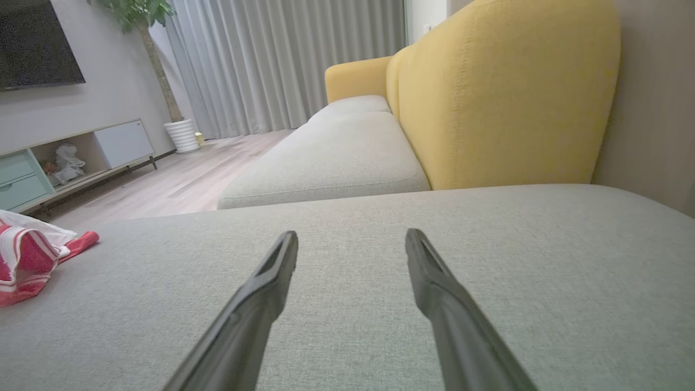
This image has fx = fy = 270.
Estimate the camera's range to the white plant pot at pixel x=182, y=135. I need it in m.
3.21
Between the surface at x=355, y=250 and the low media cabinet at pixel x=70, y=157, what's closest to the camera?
surface at x=355, y=250
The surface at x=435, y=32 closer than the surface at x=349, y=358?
no
